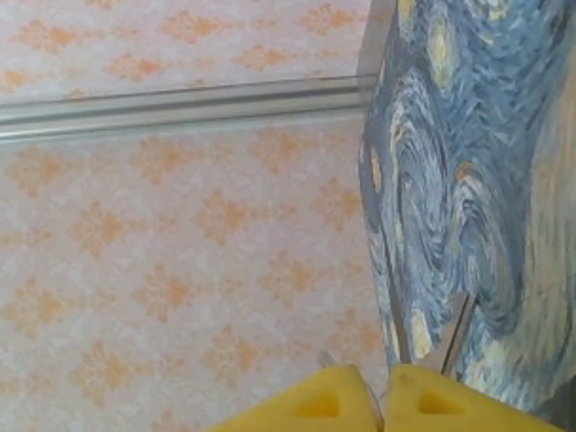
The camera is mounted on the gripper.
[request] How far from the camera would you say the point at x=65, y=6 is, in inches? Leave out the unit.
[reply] 24.6
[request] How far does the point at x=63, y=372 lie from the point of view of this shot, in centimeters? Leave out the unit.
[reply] 76.0
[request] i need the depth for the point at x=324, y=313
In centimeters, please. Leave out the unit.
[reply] 76.8
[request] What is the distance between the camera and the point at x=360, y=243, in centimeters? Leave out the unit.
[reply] 78.5
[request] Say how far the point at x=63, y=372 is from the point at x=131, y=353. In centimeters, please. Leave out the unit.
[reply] 6.4
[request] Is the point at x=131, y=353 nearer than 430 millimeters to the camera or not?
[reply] no
